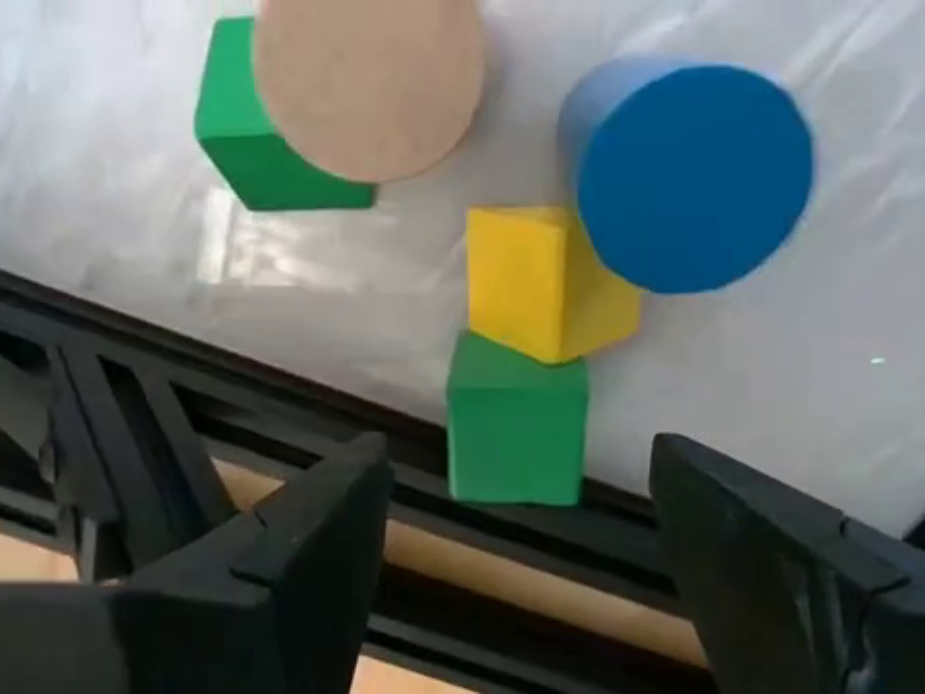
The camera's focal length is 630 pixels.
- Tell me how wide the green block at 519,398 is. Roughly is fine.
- 3 cm
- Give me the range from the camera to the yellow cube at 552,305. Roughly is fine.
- 13 cm
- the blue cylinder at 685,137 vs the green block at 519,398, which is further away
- The green block
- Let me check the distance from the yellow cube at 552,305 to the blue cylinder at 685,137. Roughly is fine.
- 5 cm
